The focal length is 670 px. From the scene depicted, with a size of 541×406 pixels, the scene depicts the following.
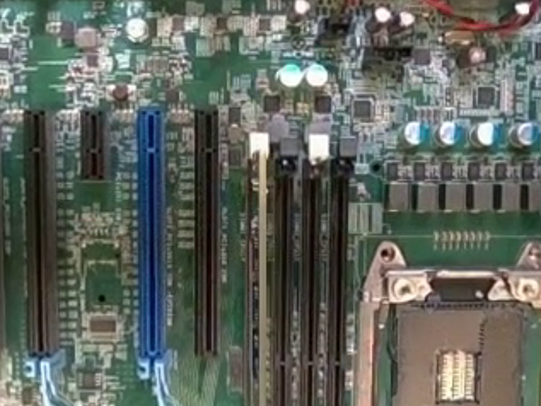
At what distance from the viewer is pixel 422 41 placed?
0.26 metres

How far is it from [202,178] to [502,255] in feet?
0.38

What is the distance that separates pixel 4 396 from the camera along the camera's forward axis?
242mm

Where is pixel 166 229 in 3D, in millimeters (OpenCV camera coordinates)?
(-39, 10, 247)

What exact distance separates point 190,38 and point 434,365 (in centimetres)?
15.2

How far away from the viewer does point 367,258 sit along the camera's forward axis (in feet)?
0.84

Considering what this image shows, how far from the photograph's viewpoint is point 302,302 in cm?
25.1

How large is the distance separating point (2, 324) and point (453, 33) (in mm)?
197

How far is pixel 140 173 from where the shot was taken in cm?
23.6

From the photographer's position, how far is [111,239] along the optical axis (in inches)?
9.68

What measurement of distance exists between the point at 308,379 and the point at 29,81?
15.1cm

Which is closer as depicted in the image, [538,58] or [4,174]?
[4,174]

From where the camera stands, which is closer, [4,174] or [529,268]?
[4,174]

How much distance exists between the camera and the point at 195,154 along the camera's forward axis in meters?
0.24

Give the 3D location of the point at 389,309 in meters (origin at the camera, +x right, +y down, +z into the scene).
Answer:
(0.044, 0.040, 0.256)

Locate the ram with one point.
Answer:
[261,287]

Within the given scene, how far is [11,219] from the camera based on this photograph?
240mm
